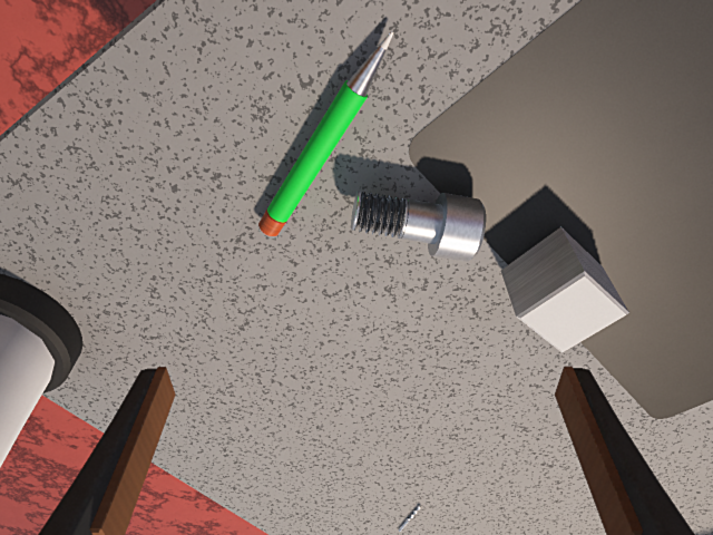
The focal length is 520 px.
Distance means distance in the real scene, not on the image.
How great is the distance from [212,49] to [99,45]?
2.495 ft

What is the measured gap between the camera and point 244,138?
0.792ft

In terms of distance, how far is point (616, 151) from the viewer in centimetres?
24.3

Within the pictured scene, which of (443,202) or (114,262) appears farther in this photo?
(114,262)

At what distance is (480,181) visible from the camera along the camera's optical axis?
253 millimetres

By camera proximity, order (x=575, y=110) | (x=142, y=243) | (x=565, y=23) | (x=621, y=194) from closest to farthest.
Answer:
(x=565, y=23)
(x=575, y=110)
(x=621, y=194)
(x=142, y=243)

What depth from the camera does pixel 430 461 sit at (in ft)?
1.341

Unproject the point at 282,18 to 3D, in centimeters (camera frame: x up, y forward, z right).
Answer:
(10.0, 20.9, -3.0)

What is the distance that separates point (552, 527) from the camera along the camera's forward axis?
47.5 cm

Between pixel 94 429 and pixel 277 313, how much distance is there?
4.749ft

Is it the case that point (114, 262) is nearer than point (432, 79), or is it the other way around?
point (432, 79)

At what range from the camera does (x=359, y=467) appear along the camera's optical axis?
0.415 m

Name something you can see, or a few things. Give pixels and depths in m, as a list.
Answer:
- marker [322, 142]: 0.230 m
- bolt [425, 222]: 0.240 m
- block [562, 291]: 0.245 m

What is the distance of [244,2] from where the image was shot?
20.5cm

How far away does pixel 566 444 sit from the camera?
0.392 m

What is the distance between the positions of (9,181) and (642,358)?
1.232 ft

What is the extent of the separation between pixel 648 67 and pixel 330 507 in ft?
1.332

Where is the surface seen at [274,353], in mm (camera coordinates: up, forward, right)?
(-55, 333, -53)
